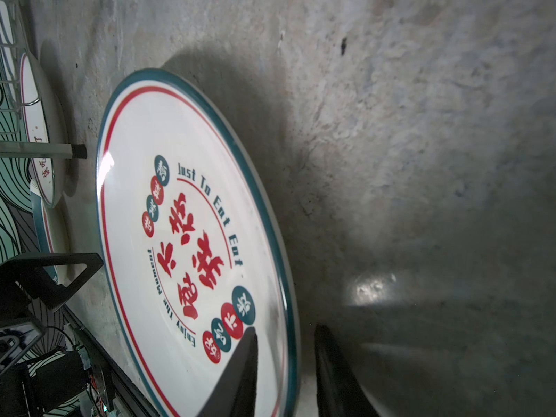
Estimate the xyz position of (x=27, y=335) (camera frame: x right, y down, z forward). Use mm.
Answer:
(-179, 85, 176)

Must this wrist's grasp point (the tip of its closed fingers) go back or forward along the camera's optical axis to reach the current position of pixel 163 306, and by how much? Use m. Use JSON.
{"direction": "forward", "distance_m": 0.082}

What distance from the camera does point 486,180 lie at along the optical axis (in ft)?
0.184

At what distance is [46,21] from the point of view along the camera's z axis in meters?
0.309

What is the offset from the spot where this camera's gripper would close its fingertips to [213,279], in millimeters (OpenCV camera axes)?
(-37, -13, 35)

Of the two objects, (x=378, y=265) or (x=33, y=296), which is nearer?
(x=378, y=265)

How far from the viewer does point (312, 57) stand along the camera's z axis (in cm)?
8.1

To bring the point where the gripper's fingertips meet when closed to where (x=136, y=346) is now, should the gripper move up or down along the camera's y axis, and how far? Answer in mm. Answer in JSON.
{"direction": "down", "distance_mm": 52}

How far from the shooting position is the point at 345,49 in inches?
2.89

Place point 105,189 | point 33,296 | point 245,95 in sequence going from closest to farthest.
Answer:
point 245,95
point 105,189
point 33,296

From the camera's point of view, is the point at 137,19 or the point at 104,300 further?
the point at 104,300

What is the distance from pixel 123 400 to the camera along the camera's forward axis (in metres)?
0.333

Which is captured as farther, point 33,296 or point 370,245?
point 33,296

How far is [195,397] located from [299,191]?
14.3cm

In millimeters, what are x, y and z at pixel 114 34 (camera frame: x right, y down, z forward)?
(-127, -127, 185)

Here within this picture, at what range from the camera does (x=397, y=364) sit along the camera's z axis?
78 mm

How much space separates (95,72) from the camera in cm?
22.2

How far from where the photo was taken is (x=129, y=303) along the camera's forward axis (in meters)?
0.196

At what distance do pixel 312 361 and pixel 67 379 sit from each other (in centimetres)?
47.2

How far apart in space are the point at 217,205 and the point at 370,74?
0.266 feet

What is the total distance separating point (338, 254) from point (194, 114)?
77mm

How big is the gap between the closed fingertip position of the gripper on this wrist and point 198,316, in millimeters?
74

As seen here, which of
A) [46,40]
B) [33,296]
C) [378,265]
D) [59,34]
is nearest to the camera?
[378,265]

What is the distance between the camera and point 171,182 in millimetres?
139

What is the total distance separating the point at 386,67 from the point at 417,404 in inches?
3.90

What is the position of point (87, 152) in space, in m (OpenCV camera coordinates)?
(-0.220, -0.061, 0.278)

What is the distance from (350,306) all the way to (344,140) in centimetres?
5.6
